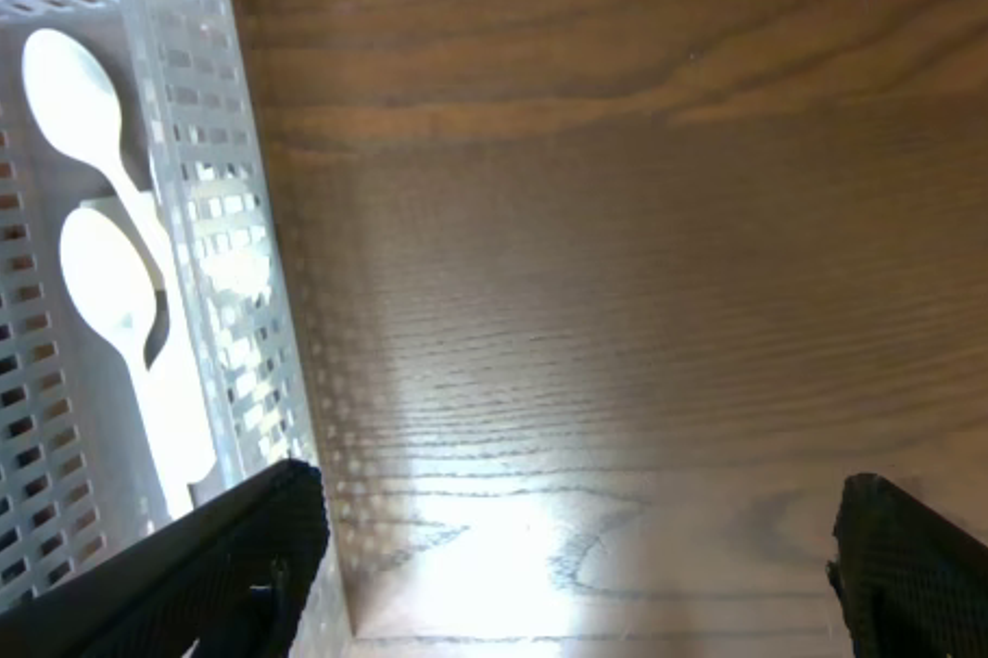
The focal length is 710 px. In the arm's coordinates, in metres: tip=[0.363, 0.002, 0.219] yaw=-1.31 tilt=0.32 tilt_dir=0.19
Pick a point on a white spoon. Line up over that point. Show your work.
White spoon: pixel (100, 263)
Going straight down, the gripper lands at: (566, 283)
Gap right in the picture ≈ -0.204 m
Gap up in the picture ≈ 0.011 m
Picture right, in the arm's axes = (cos(yaw), sin(yaw)) = (cos(-1.31), sin(-1.31)) = (0.258, -0.966)
Picture up, in the arm's axes = (-sin(yaw), cos(yaw)) = (0.966, 0.258)
Move = gap right × picture right + gap up × picture up = -0.204 × (0.258, -0.966) + 0.011 × (0.966, 0.258) = (-0.042, 0.200) m
New position = tip + move = (0.363, 0.002) + (-0.042, 0.200) = (0.321, 0.202) m
Distance to move = √((-0.042)² + 0.200²) = 0.204 m
Lined up before the move (within 0.02 m)? 0.204 ≥ 0.02, so no
